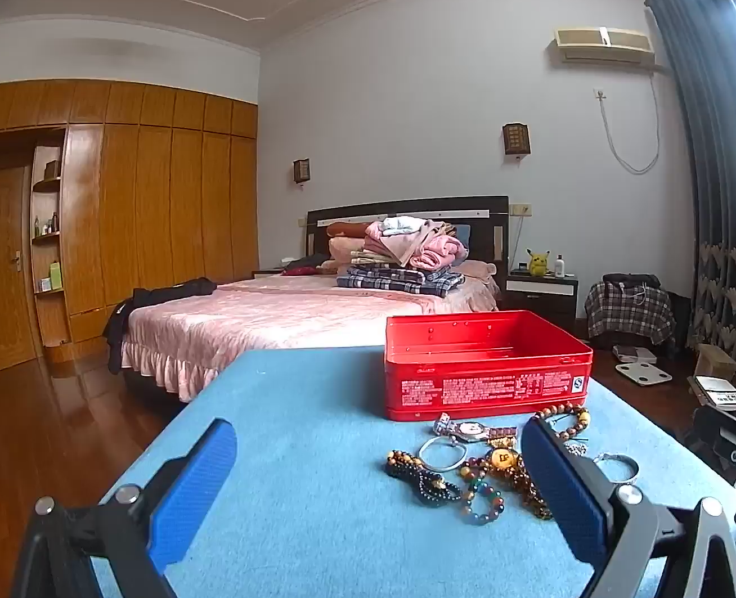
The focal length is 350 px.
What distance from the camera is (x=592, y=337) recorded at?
1.931 meters

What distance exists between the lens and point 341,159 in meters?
3.129

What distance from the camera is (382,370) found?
0.508 meters

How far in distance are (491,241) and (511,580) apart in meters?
2.520

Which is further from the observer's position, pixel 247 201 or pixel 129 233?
pixel 247 201

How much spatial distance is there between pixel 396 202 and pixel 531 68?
165.2 cm

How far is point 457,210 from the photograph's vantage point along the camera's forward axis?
2.571 m

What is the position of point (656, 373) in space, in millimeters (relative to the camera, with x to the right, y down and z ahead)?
(1617, 380, 1409)

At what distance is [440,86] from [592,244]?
1.762 m

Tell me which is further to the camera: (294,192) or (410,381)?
(294,192)

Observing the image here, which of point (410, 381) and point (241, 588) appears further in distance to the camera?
point (410, 381)

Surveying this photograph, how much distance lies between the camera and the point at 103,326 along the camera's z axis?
237.9 cm

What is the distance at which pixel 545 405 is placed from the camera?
340 millimetres

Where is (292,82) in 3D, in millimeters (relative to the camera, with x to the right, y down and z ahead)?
(-863, -2474, 3317)

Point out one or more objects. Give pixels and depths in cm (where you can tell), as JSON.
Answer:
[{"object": "blue cloth-covered table", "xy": [294, 520], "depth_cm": 21.0}, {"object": "wooden wardrobe", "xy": [97, 228], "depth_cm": 227.8}, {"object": "bed", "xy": [288, 312]}]

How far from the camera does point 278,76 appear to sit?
3.424m

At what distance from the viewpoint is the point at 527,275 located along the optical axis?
2066 mm

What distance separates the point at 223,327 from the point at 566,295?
1895 millimetres
